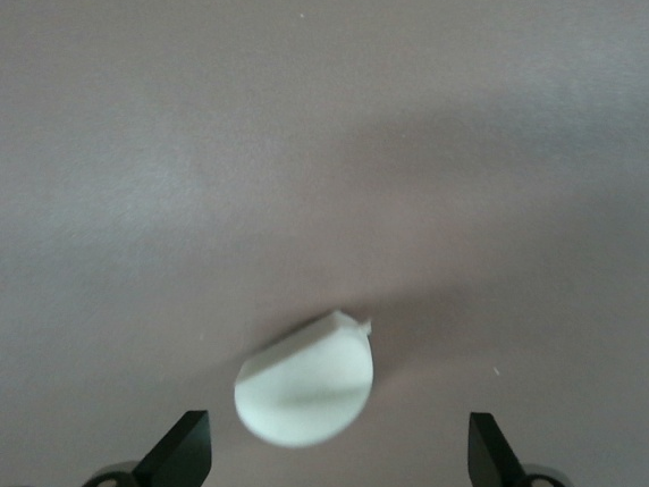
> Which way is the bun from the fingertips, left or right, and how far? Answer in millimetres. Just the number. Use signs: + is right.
-17
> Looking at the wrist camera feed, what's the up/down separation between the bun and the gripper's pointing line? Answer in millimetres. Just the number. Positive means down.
-8
